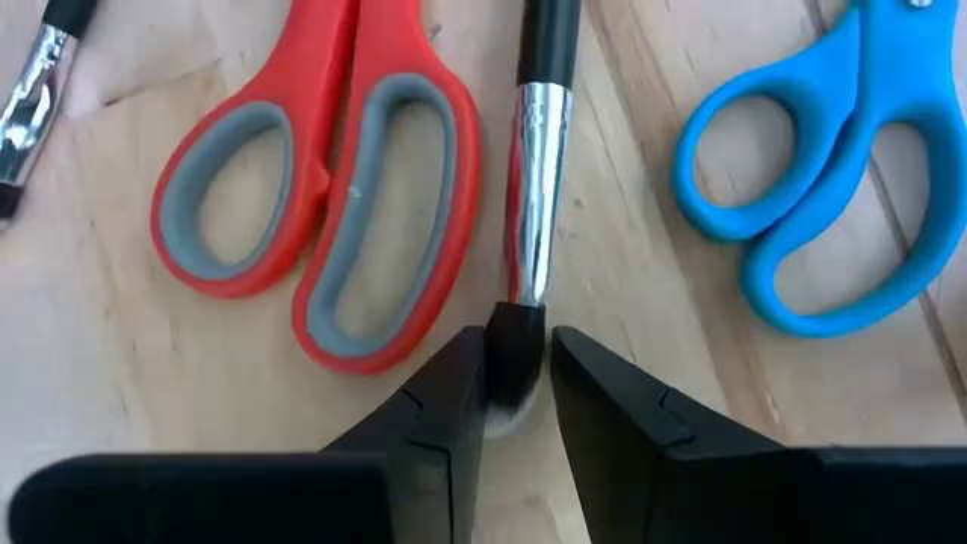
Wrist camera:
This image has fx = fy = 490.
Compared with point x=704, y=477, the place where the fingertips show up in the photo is higher.
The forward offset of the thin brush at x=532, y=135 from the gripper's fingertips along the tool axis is 1 cm.
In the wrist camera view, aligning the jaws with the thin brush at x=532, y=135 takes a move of 0 cm right and 5 cm up.
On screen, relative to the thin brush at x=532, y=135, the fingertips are lower.
